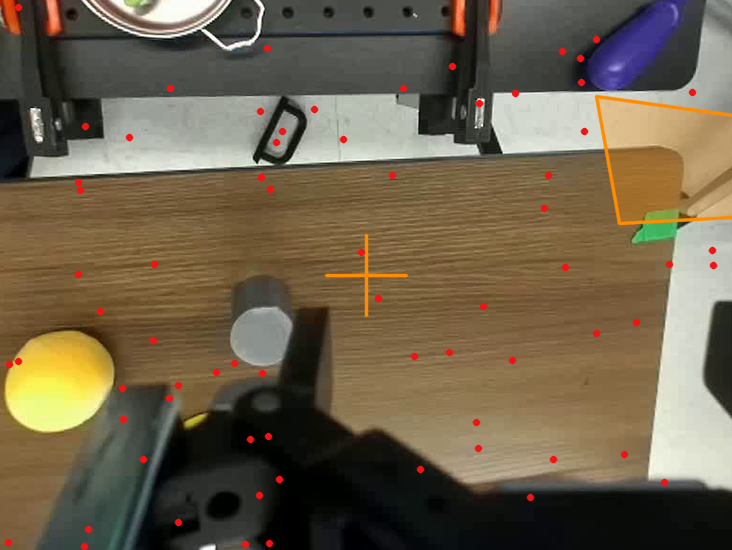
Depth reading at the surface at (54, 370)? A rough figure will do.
Approximately 18 inches.
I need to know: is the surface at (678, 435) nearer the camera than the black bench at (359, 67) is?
No
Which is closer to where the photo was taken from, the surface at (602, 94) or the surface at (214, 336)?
The surface at (214, 336), by the look of it.
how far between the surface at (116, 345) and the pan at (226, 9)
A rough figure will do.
Around 10 inches, point to point.
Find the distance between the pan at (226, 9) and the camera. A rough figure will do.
It's about 18 inches away.
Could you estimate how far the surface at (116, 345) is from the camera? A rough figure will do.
It's 20 inches away.
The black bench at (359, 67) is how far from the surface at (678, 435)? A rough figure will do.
My estimate is 53 inches.
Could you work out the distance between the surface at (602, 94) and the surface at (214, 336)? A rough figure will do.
39 inches
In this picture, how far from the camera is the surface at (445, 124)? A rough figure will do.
Around 21 inches.
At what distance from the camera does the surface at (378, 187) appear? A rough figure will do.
Around 20 inches.
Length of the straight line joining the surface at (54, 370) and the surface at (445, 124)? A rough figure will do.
Just about 13 inches.
